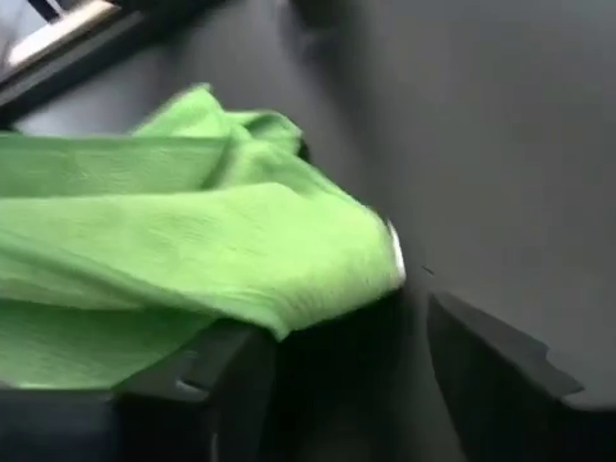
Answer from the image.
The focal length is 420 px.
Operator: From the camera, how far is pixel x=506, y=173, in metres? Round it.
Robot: 0.18 metres.
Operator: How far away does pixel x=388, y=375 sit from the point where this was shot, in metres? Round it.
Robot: Roughly 0.16 metres.
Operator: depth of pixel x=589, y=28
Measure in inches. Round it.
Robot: 8 inches.
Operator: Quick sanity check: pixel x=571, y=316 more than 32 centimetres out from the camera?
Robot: No
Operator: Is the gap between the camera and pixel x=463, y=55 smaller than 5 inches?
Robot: No
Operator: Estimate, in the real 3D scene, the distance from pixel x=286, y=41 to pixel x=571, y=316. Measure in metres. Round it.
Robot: About 0.26 metres apart.
